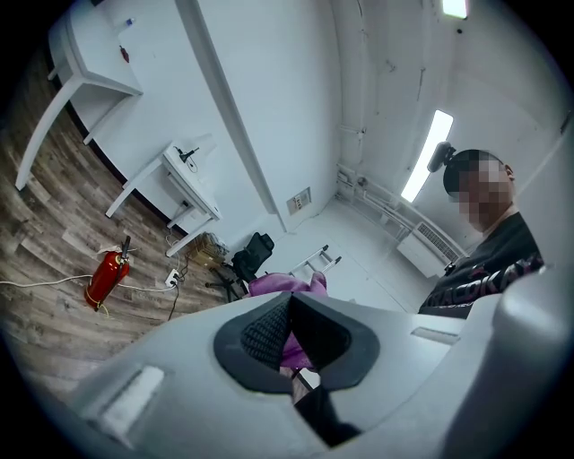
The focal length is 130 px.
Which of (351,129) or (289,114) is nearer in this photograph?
(289,114)

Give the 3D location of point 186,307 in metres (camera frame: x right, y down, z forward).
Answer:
(-0.937, 0.740, 0.965)

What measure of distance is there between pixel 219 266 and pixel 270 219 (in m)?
1.227

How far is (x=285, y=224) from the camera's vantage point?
2.742 metres

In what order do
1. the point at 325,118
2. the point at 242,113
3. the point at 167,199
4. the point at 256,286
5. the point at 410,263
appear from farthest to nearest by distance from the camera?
the point at 410,263 → the point at 325,118 → the point at 167,199 → the point at 242,113 → the point at 256,286

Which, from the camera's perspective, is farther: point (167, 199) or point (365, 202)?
point (365, 202)

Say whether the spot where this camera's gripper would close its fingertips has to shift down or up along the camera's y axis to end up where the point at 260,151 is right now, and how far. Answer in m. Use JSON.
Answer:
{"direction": "up", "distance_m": 0.951}

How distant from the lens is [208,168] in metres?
1.378

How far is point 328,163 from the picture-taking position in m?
2.331

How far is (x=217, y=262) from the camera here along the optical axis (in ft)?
6.458

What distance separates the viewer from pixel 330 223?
2.923m

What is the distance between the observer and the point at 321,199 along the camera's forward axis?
2939 mm

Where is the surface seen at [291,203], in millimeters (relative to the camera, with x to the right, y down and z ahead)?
(64, -428, 2442)

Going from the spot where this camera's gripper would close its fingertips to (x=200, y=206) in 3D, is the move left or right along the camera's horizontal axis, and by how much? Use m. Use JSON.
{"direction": "left", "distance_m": 0.814}

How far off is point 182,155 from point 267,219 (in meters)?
1.705

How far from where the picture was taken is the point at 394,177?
1.787 meters

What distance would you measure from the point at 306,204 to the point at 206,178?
187.4 cm

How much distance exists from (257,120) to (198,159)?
2.524ft

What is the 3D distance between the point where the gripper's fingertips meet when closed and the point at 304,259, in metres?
2.512

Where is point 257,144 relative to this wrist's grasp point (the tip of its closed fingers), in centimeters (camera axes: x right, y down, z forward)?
(-36.1, -100.2, 130.7)

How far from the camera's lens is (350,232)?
268.5 centimetres

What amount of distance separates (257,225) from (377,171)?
2319 millimetres

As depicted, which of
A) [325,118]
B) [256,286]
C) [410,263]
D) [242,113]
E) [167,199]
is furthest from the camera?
[410,263]

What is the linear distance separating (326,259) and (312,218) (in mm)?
1041

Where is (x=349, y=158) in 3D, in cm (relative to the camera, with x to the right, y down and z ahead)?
(112.4, -126.5, 223.7)

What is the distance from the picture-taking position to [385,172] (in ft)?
6.139

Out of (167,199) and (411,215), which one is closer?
(167,199)
